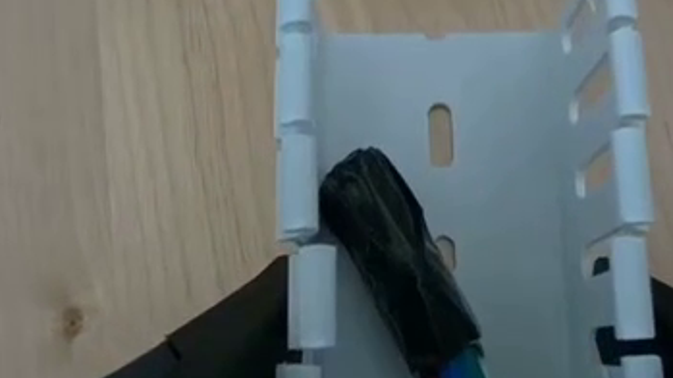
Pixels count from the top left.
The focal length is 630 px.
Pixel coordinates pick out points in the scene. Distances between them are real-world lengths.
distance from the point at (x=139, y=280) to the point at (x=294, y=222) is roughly 1.3 inches
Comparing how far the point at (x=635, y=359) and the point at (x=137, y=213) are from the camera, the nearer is the point at (x=635, y=359).
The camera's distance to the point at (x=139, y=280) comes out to 4.1 inches.
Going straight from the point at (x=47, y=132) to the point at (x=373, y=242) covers 2.3 inches.
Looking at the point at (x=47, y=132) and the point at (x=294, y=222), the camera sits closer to the point at (x=294, y=222).
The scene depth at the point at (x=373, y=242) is 4.0 inches.
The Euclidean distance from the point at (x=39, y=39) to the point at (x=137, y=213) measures 1.4 inches.
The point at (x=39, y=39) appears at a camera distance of 4.5 inches.
